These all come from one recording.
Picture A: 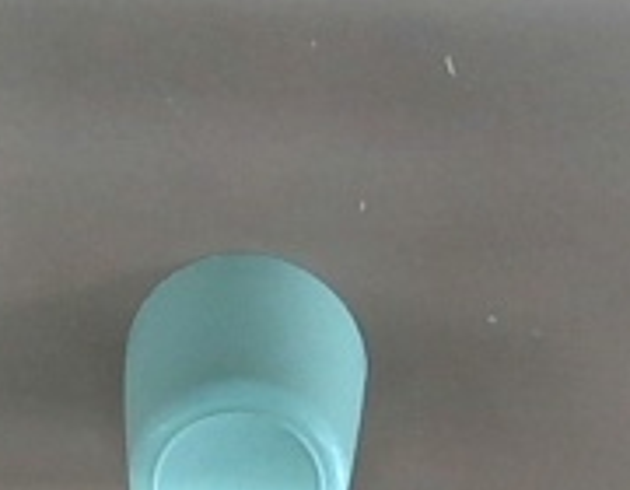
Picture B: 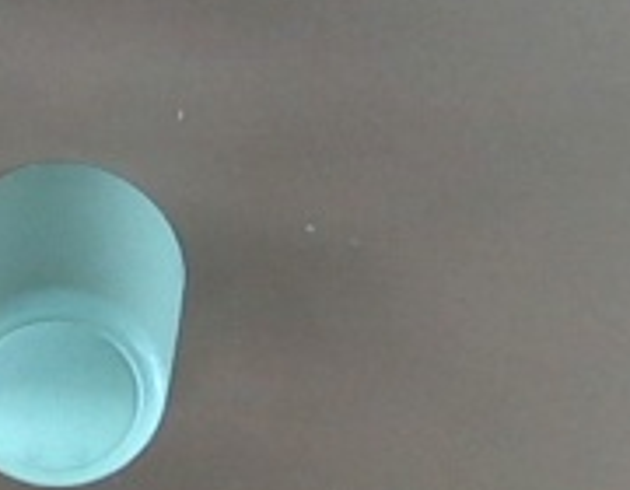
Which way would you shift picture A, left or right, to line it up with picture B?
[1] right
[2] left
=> [2] left
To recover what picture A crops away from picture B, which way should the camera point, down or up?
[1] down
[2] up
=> [1] down
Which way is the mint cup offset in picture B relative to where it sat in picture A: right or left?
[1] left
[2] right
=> [1] left
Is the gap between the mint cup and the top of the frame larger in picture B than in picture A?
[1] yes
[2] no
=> [2] no
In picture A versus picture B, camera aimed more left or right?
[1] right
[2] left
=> [2] left
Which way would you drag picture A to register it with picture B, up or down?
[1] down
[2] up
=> [2] up
